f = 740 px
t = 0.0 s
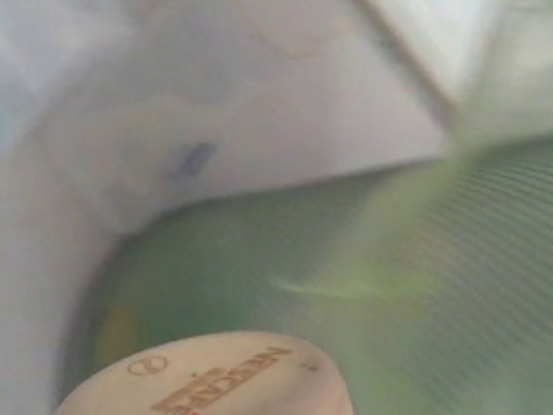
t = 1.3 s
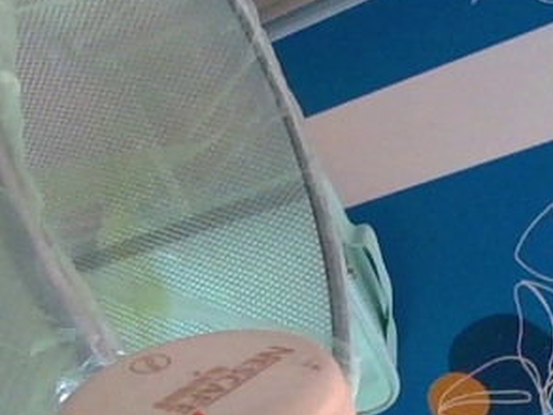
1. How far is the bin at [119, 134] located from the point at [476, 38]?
The segment joining the bin at [119, 134] and the point at [476, 38] has a length of 48.7 centimetres.
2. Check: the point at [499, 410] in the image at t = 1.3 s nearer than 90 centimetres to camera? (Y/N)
Y
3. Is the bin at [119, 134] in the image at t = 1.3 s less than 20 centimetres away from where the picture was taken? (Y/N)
N
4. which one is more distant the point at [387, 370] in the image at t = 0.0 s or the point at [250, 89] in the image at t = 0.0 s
Given the point at [387, 370] in the image at t = 0.0 s and the point at [250, 89] in the image at t = 0.0 s, the farther one from the lens is the point at [250, 89] in the image at t = 0.0 s.
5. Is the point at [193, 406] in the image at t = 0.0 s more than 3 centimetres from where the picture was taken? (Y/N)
Y
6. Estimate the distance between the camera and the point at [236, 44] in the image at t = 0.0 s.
From the lens, the point at [236, 44] in the image at t = 0.0 s is about 44.4 centimetres away.
